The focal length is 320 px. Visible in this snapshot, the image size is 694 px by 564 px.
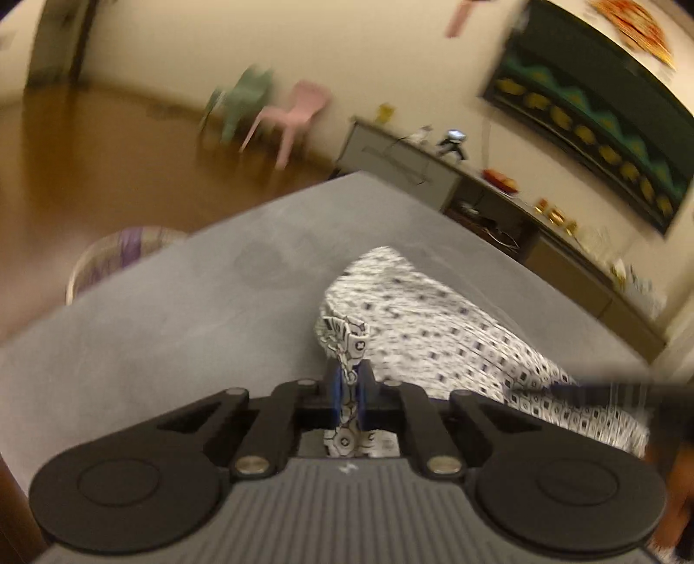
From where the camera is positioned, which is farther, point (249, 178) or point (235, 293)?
point (249, 178)

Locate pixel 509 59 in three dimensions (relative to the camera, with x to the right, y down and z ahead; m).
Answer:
(0.830, -1.247, 1.202)

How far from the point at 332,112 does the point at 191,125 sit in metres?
1.029

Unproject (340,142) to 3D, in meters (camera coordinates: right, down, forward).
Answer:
(-0.067, -0.972, 1.871)

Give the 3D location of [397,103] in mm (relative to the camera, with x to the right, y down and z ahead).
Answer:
(266, -1131, 1635)

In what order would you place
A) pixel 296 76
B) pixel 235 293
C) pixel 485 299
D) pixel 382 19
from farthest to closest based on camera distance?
pixel 296 76, pixel 382 19, pixel 485 299, pixel 235 293

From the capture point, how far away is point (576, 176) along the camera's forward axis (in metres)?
1.420

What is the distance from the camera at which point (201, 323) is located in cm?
20.9

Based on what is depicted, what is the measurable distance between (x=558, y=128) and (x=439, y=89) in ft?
2.286

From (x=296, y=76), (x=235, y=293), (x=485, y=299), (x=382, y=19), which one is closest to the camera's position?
(x=235, y=293)

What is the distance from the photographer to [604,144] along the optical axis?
1.189 m

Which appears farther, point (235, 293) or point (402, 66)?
point (402, 66)

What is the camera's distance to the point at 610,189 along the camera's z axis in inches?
52.93

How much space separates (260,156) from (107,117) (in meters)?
1.316

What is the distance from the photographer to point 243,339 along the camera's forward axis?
215 millimetres

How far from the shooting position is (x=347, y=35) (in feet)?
4.902

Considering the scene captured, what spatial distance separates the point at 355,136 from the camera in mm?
1520

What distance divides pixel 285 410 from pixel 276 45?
7.753 ft

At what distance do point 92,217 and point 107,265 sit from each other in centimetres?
79.6

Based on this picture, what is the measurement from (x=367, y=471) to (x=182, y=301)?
7.95 inches

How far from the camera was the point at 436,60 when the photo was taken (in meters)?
1.420

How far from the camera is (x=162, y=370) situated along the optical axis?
17.0cm
